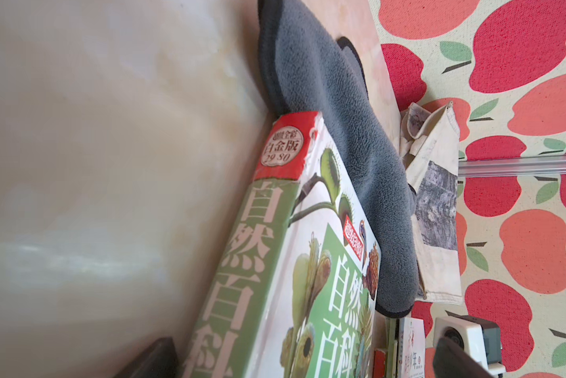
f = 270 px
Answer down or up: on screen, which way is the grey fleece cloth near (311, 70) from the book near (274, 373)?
up
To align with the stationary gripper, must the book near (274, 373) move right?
yes
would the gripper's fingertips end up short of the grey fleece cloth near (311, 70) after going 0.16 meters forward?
no
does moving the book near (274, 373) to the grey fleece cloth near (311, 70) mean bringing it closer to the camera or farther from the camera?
farther
